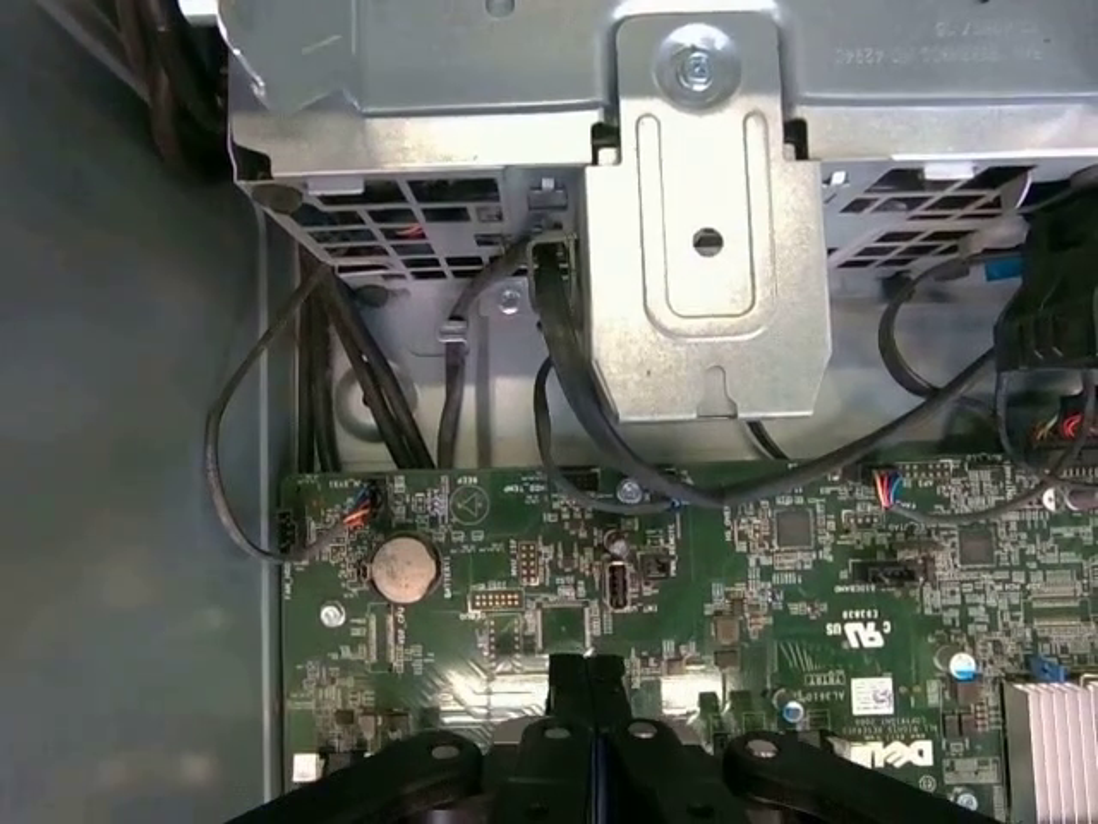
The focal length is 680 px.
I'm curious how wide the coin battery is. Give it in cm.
The coin battery: about 2.0 centimeters.
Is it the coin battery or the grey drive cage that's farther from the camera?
That would be the coin battery.
